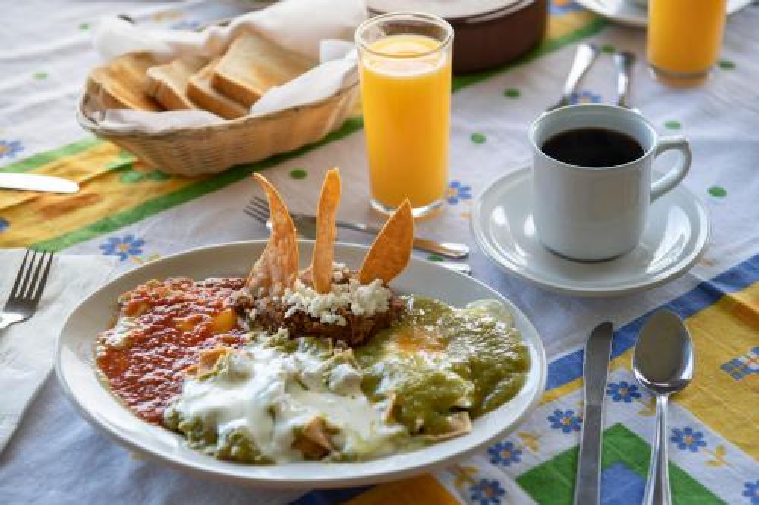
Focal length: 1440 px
How far off is the surface at column 387, row 369 from the metal fork @ column 310, row 231 in cm? 20.1cm.
How far off is the surface at column 726, row 167 from the white plate @ column 278, row 473 in cm? 45.6cm.
How far off is the wicker basket @ column 228, row 135 from the glass of orange juice @ column 406, row 108 in cm? 13.5cm.
How far off is the white saucer @ column 588, row 278 from the white coffee cup @ column 598, row 190 in cm? 5.8cm.
How far off is the surface at column 164, row 181 from the surface at column 642, row 308 in cm? 38.5cm.
Which is the closer of the two, the white plate @ column 278, row 473 or the white saucer @ column 588, row 278? The white plate.
I want to know how far the metal fork @ column 310, row 231 is from the camera. Answer in cm. 101.1cm.
Compute the depth of the wicker basket @ column 228, row 135 in camera coordinates. Answer in cm. 104.5cm.
